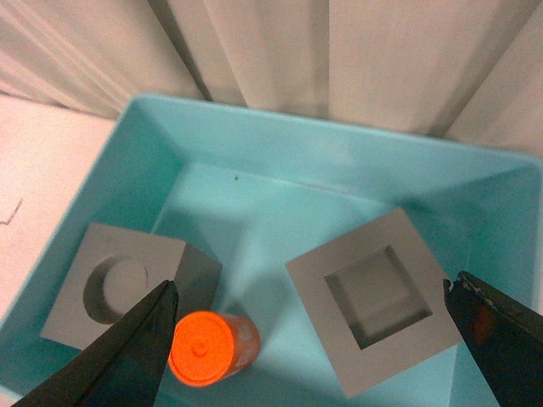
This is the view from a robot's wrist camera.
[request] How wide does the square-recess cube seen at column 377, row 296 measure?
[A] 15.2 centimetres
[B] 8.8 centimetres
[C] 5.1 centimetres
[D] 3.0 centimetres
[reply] [B] 8.8 centimetres
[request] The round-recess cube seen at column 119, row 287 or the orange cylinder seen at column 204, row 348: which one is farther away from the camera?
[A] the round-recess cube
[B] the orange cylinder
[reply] [A] the round-recess cube
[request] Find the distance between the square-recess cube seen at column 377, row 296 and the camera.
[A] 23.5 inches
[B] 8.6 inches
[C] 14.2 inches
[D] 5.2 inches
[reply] [B] 8.6 inches
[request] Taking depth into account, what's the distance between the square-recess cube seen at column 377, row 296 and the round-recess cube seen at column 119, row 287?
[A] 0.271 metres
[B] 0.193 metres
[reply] [B] 0.193 metres
